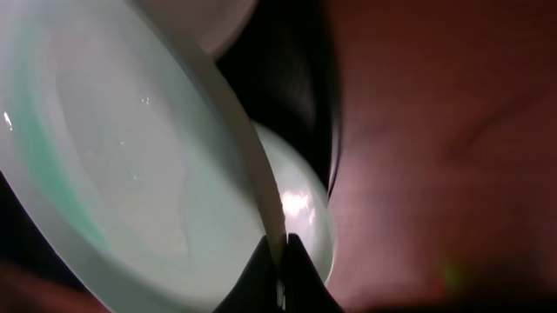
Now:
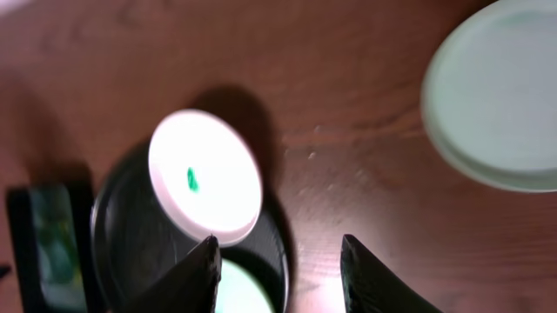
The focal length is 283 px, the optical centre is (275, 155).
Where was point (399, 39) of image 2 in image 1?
out of view
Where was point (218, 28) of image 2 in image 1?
out of view
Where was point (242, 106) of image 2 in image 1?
out of view
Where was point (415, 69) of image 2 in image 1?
out of view
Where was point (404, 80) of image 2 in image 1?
out of view
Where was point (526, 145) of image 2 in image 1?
out of view
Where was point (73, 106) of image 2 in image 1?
out of view
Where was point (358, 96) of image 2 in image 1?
out of view
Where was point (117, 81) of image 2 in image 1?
out of view
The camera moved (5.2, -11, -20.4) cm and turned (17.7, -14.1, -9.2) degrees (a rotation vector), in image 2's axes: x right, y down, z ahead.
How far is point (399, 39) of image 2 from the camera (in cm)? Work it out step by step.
Same point in image 1: out of view, so can't triangulate
Depth by eye ≈ 30.9 cm
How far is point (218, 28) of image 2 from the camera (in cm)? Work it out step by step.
Same point in image 1: out of view, so can't triangulate
Depth by eye ≈ 38.6 cm
